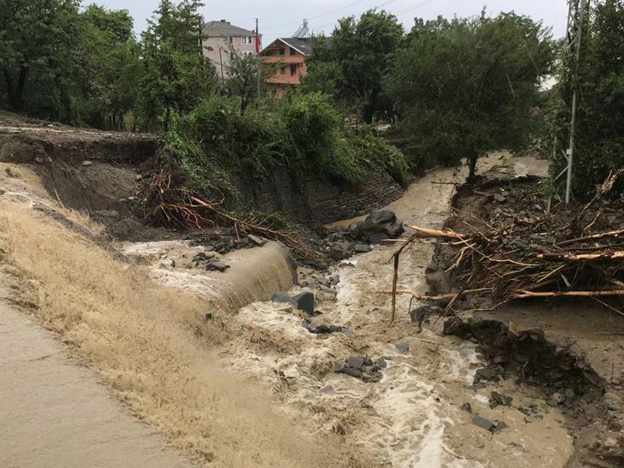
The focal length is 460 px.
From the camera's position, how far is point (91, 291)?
6402 millimetres

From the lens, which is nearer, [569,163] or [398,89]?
[569,163]

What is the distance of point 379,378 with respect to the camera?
829cm

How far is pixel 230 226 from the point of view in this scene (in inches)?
539

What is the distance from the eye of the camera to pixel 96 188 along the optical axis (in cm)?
1321

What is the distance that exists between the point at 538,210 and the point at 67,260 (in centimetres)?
1260

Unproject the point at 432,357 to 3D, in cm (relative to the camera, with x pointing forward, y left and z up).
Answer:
(905, -238, -244)

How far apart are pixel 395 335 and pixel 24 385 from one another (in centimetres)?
744

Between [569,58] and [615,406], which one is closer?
[615,406]

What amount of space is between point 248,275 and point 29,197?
5.02 metres

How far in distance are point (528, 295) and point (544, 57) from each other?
15792 mm

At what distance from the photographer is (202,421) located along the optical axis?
4.38 meters

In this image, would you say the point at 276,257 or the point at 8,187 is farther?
the point at 276,257

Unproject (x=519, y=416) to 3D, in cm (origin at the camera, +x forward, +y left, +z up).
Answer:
(729, -328, -288)

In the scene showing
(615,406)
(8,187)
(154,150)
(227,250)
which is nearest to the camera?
(615,406)

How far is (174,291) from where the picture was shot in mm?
8951

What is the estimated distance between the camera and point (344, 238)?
17.6m

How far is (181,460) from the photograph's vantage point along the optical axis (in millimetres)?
3777

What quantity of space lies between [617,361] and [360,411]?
414cm

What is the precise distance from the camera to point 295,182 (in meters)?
19.6

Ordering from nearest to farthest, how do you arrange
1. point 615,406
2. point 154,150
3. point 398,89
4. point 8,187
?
point 615,406 → point 8,187 → point 154,150 → point 398,89

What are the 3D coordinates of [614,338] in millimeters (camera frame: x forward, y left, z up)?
(8012, -5225, -1804)

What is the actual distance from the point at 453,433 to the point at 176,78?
55.1 ft
